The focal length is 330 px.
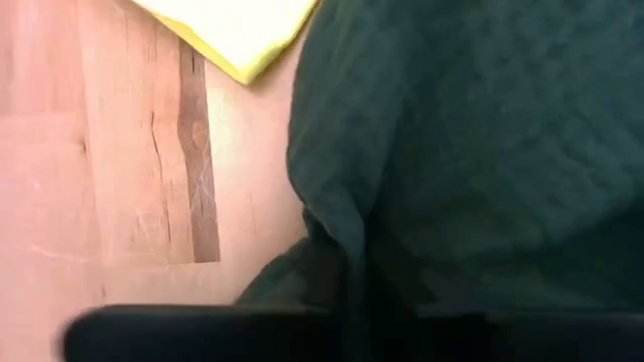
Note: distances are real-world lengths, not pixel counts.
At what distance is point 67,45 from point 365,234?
0.111m

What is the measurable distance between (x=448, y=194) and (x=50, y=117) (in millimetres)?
131

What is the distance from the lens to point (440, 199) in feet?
0.348

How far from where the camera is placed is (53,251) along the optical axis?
0.346ft

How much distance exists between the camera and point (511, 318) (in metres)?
0.036

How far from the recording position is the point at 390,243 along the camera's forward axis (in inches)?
3.78

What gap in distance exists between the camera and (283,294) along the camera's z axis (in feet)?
0.201

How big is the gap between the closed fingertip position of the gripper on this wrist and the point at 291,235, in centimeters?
2.2

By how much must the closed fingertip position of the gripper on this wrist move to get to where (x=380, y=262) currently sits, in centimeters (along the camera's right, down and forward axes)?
(0.4, 0.0, -3.0)

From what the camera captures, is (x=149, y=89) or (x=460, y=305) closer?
(x=460, y=305)

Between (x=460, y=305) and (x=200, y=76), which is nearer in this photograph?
(x=460, y=305)

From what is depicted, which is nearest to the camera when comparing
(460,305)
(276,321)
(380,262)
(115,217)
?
(276,321)

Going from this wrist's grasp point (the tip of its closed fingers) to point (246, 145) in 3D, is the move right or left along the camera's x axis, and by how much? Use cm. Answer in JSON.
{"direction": "left", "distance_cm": 3.4}

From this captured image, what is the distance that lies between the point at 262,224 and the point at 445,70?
79 mm

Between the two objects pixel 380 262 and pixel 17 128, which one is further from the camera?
pixel 17 128

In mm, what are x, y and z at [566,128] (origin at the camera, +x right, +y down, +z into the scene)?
(79, -18, 106)

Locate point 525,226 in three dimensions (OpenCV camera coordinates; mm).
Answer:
(65, 14, 104)

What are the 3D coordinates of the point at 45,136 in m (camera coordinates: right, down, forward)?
(-0.090, -0.016, 0.104)

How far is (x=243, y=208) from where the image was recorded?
102mm

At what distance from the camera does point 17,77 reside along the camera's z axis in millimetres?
104

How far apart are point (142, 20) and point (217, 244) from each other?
7.5cm

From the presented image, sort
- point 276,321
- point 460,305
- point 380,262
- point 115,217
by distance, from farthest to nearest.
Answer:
point 115,217, point 380,262, point 460,305, point 276,321

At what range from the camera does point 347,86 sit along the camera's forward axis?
4.09 inches

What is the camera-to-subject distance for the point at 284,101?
0.328ft

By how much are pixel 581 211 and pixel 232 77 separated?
0.119m

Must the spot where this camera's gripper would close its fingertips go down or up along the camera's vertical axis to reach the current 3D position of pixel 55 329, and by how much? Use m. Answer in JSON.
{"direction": "down", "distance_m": 0.029}

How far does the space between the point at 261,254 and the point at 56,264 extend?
0.224 feet
